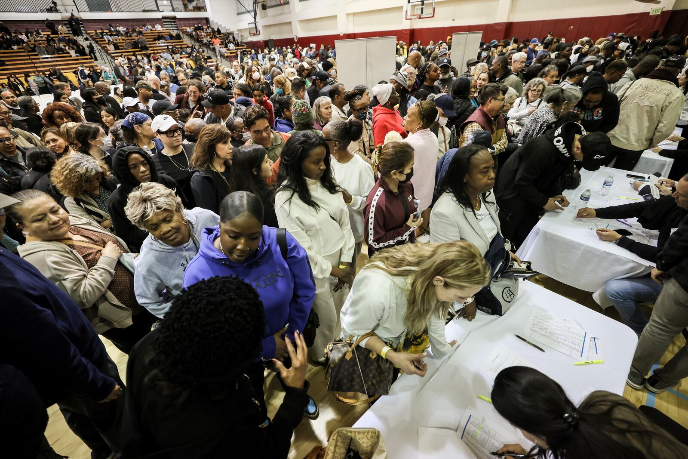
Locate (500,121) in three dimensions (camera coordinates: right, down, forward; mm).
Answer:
(1877, -1287, 3545)

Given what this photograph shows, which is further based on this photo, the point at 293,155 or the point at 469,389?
the point at 293,155

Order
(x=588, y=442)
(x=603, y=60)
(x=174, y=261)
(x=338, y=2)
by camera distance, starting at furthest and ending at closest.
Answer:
(x=338, y=2)
(x=603, y=60)
(x=174, y=261)
(x=588, y=442)

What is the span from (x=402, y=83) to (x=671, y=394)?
4.29 meters

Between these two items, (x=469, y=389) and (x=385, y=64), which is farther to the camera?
(x=385, y=64)

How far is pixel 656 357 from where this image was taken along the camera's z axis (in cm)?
210

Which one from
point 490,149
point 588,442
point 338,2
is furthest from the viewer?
point 338,2

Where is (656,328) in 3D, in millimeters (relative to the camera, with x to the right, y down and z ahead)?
(2177, 686, 2062)

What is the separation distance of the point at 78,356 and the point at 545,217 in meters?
3.46

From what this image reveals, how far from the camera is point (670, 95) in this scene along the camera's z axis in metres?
3.62

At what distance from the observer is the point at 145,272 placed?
1673mm

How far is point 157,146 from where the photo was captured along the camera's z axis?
3428 mm

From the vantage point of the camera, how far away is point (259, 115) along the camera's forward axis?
2.78 m

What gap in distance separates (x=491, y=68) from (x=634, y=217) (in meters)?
4.36

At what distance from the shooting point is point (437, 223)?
2.04 meters

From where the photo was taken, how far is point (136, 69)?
11.0 m

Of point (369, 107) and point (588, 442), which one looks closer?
point (588, 442)

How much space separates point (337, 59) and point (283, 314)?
6.64 m

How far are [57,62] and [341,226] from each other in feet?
73.8

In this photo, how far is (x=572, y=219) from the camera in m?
2.73

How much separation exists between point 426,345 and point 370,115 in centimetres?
413

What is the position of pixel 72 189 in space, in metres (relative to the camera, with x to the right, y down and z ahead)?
(-2.03, -0.30, 2.21)

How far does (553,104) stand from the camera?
3.42 meters
